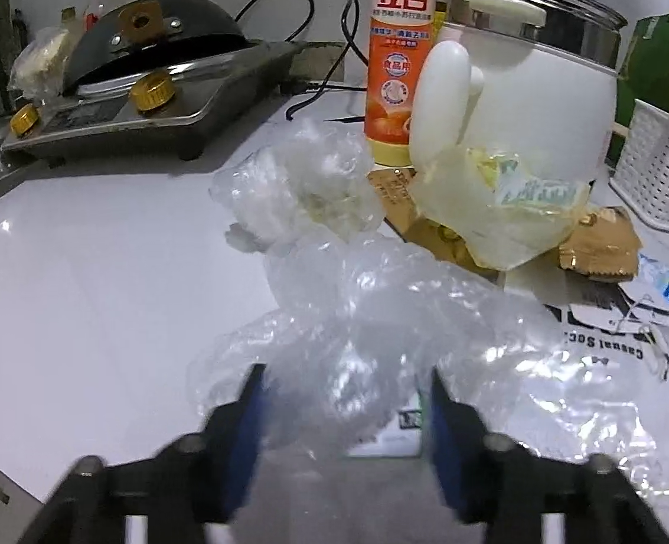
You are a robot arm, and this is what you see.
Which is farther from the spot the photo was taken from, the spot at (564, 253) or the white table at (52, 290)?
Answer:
The white table at (52, 290).
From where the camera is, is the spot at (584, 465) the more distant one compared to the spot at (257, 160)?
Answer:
No.
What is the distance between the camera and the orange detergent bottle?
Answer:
~24.3 centimeters.
